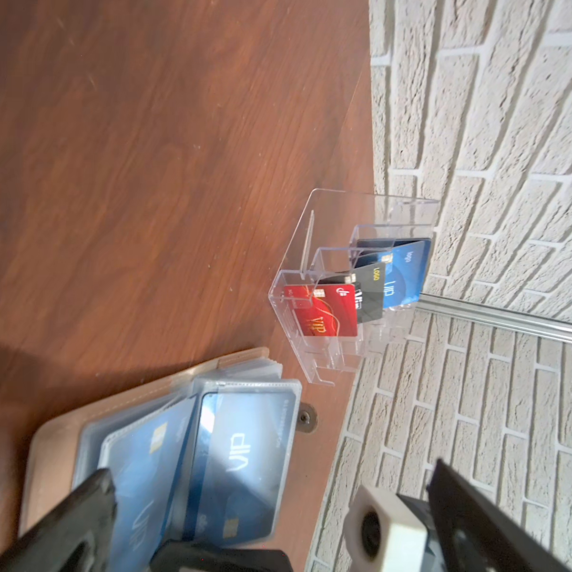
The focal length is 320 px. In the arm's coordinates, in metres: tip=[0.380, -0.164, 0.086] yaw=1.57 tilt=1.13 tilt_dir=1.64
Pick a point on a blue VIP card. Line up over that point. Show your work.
Blue VIP card: pixel (143, 449)
Where the gripper would land: (132, 414)
Error right in the picture ≈ 0.000 m
Error up in the picture ≈ -0.016 m
Picture right, in the arm's axes = (cos(yaw), sin(yaw)) = (cos(1.57), sin(1.57)) = (0.001, 1.000)
Picture up, in the arm's axes = (-sin(yaw), cos(yaw)) = (-1.000, 0.001)
Move = error right × picture right + error up × picture up = 0.000 × (0.001, 1.000) + (-0.016) × (-1.000, 0.001) = (0.016, 0.000) m
Goal = tip + move = (0.380, -0.164) + (0.016, 0.000) = (0.396, -0.164) m
Distance to move = √(0.016² + 0.000²) = 0.016 m
Lined up before the move (within 0.02 m)? 0.016 < 0.02, so yes
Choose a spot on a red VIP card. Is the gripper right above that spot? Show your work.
Red VIP card: pixel (331, 318)
Where the gripper would land: (132, 414)
Error right in the picture ≈ 0.182 m
Error up in the picture ≈ -0.044 m, ignoring height (the point only appears above the landing spot because of the viewpoint)
Picture right, in the arm's axes = (cos(yaw), sin(yaw)) = (cos(1.57), sin(1.57)) = (0.001, 1.000)
Picture up, in the arm's axes = (-sin(yaw), cos(yaw)) = (-1.000, 0.001)
Move = error right × picture right + error up × picture up = 0.182 × (0.001, 1.000) + (-0.044) × (-1.000, 0.001) = (0.044, 0.182) m
Goal = tip + move = (0.380, -0.164) + (0.044, 0.182) = (0.424, 0.018) m
Distance to move = √(0.044² + 0.182²) = 0.187 m
Lined up (within 0.02 m)? 0.187 ≥ 0.02, so no
